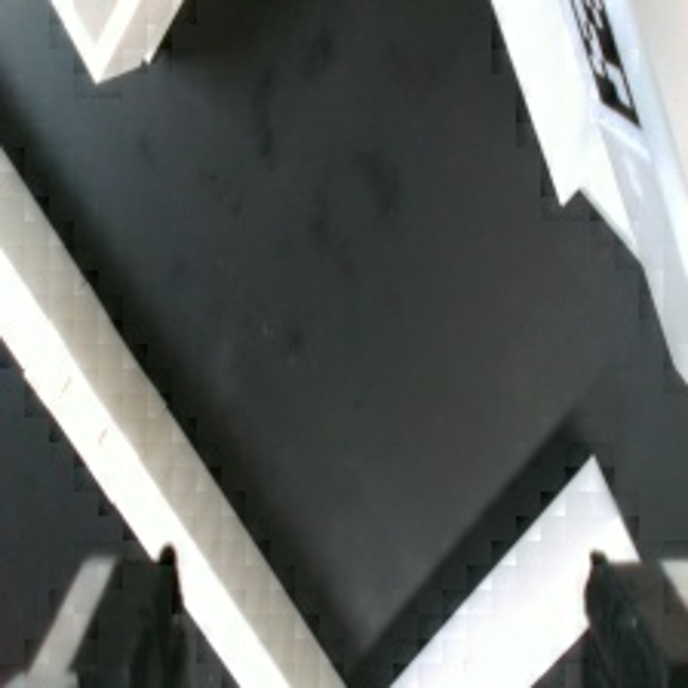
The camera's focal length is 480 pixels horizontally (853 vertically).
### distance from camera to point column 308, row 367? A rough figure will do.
24 centimetres

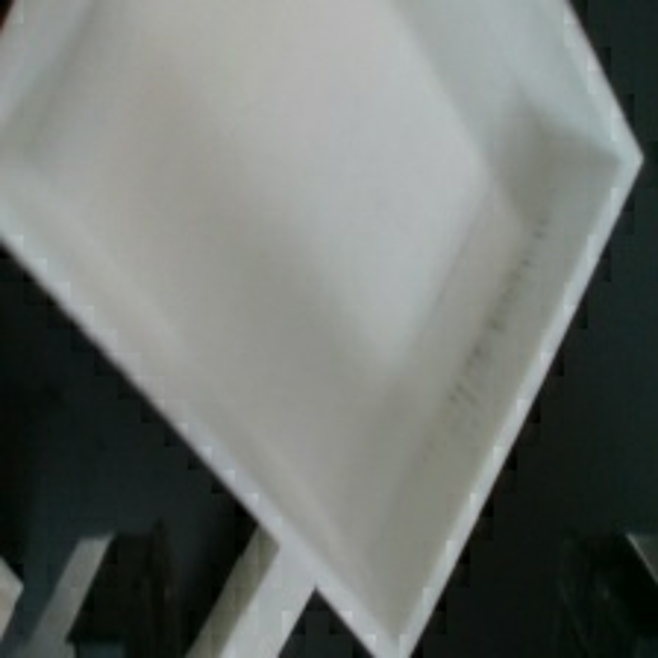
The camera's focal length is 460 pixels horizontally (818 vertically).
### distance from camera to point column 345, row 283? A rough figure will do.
14 centimetres

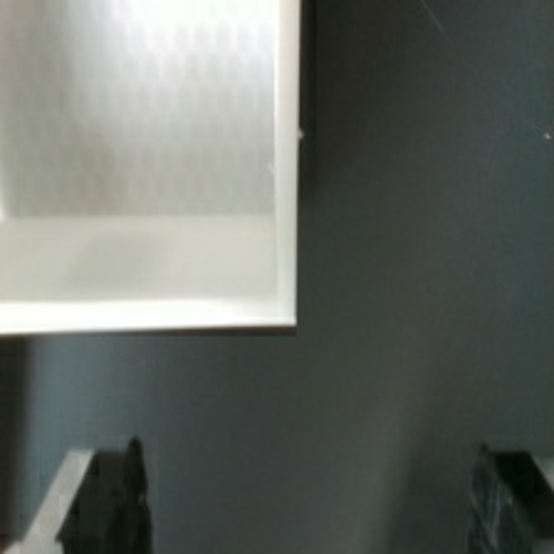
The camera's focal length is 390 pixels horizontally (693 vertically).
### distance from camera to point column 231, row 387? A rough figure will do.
16 centimetres

